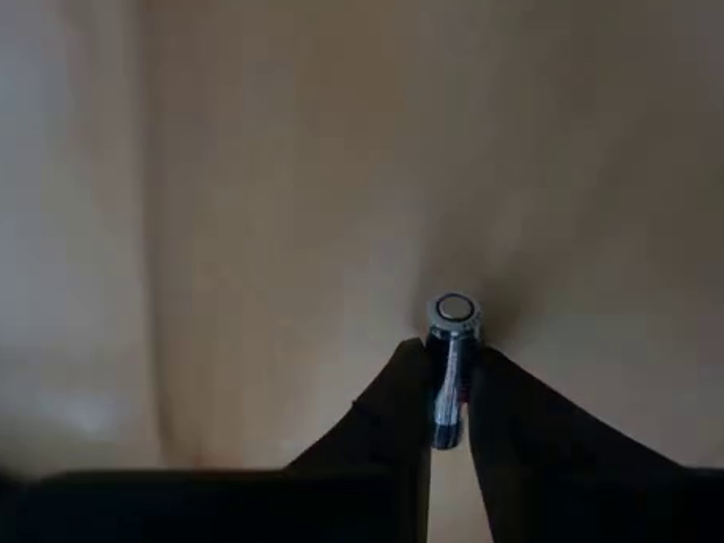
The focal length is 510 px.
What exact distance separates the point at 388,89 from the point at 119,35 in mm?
48

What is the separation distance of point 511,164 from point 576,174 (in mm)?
11

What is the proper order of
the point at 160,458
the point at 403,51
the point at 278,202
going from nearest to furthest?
the point at 403,51
the point at 278,202
the point at 160,458

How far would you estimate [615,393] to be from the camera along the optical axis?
0.10 metres

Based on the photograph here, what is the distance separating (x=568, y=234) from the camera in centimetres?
8.7

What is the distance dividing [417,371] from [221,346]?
0.06 m

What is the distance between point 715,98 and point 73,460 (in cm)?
21.0

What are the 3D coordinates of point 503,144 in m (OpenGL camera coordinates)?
(0.023, 0.020, -0.081)

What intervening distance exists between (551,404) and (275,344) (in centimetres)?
6.8

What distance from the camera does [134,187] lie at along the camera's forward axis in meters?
0.11

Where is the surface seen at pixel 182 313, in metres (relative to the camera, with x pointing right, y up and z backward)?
(-0.042, -0.010, -0.124)

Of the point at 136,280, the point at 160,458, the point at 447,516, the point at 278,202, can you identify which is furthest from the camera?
the point at 160,458

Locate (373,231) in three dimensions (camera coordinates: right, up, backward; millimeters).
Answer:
(2, 8, -98)

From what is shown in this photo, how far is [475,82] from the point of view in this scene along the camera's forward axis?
3.05 inches

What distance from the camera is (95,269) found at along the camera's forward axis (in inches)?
4.83

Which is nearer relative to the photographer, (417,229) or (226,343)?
(417,229)

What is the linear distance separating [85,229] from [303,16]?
0.231 feet

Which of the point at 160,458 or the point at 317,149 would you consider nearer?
the point at 317,149

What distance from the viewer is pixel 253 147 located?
3.69 inches

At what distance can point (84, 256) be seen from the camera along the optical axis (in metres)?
0.12

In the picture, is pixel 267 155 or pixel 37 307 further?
pixel 37 307

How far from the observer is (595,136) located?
0.252 feet

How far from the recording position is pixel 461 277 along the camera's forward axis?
0.10m
